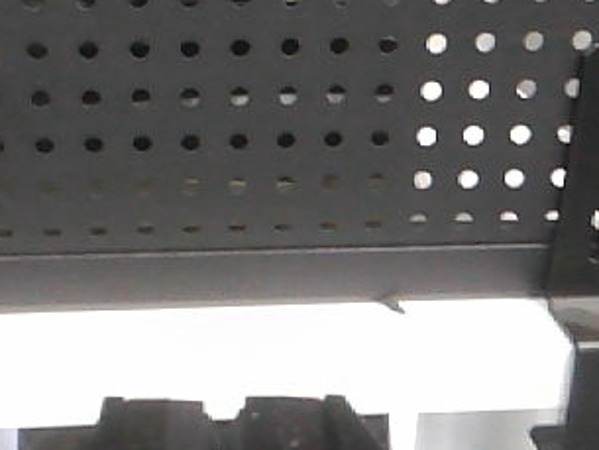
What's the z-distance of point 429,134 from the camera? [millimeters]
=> 336 mm.
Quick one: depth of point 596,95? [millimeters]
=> 332 mm.
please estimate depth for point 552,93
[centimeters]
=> 33.2 cm.
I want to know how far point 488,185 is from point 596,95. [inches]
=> 1.8 in.
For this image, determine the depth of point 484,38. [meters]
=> 0.322 m.
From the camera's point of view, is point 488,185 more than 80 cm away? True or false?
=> False.
